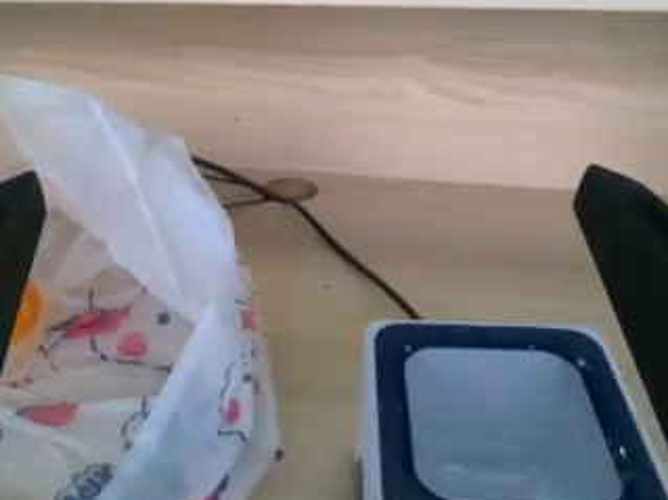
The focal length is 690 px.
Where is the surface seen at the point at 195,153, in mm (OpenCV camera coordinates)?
(-124, -86, 598)

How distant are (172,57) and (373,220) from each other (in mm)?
220

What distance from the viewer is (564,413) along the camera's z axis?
10.11 inches

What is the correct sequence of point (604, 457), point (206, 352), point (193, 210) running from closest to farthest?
1. point (604, 457)
2. point (206, 352)
3. point (193, 210)

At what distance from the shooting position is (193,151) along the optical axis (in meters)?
0.598

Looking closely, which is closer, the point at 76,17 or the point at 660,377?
the point at 660,377

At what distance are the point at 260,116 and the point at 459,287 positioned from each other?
23.7cm

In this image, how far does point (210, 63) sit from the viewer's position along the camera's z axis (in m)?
0.560

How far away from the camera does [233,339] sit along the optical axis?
31.6 centimetres

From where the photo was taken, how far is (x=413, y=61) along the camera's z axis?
0.540 m

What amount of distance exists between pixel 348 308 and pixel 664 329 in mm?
325

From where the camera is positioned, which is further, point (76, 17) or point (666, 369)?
point (76, 17)

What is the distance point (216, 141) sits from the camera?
1.942ft

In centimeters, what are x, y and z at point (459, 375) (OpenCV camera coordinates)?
(4.7, 4.7, 26.9)

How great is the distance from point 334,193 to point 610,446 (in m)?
0.349

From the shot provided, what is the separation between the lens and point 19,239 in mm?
106

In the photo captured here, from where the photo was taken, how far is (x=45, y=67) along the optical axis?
57.3 cm

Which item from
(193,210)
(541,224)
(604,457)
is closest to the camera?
(604,457)

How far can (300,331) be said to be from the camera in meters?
0.402

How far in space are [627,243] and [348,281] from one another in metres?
0.341

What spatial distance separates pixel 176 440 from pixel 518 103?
380 mm

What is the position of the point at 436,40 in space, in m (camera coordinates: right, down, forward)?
(0.077, -0.161, 0.529)

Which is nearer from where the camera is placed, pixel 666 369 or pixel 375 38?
pixel 666 369
